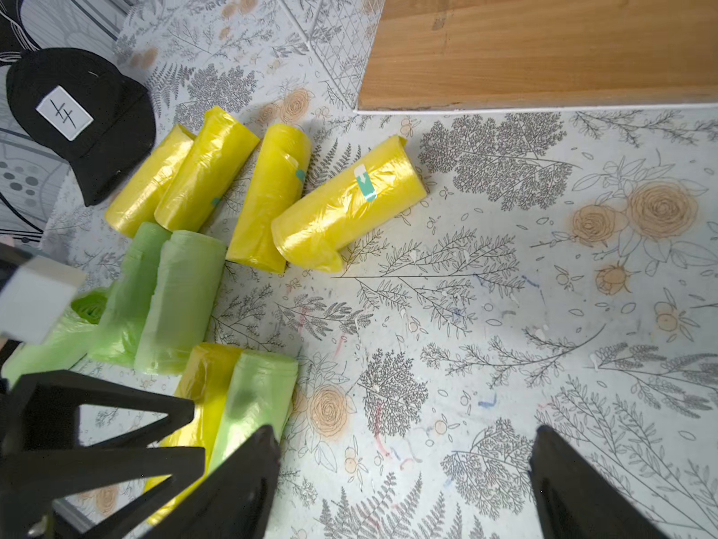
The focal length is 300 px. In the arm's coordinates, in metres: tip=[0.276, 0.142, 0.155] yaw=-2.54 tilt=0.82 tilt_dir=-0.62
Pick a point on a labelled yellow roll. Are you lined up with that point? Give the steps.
Labelled yellow roll: pixel (377, 187)
Spot straight below the gripper: (470, 399)
Error right in the picture ≈ -0.058 m
Error up in the picture ≈ 0.145 m
Picture right, in the arm's axes = (cos(yaw), sin(yaw)) = (cos(-2.54), sin(-2.54)) = (-0.824, -0.566)
Picture up, in the arm's axes = (-sin(yaw), cos(yaw)) = (0.566, -0.824)
Move = error right × picture right + error up × picture up = -0.058 × (-0.824, -0.566) + 0.145 × (0.566, -0.824) = (0.130, -0.087) m
Target = tip + move = (0.276, 0.142) + (0.130, -0.087) = (0.406, 0.055) m
Distance to move = √(0.130² + (-0.087)²) = 0.156 m
Lined up (within 0.02 m)? 0.156 ≥ 0.02, so no
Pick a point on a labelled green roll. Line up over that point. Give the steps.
Labelled green roll: pixel (122, 322)
Spot straight below the gripper: (470, 399)
Error right in the picture ≈ -0.354 m
Error up in the picture ≈ 0.059 m
Picture right, in the arm's axes = (cos(yaw), sin(yaw)) = (cos(-2.54), sin(-2.54)) = (-0.824, -0.566)
Picture up, in the arm's axes = (-sin(yaw), cos(yaw)) = (0.566, -0.824)
Move = error right × picture right + error up × picture up = -0.354 × (-0.824, -0.566) + 0.059 × (0.566, -0.824) = (0.325, 0.152) m
Target = tip + move = (0.276, 0.142) + (0.325, 0.152) = (0.601, 0.294) m
Distance to move = √(0.325² + 0.152²) = 0.359 m
Lined up before the move (within 0.02 m)? 0.359 ≥ 0.02, so no
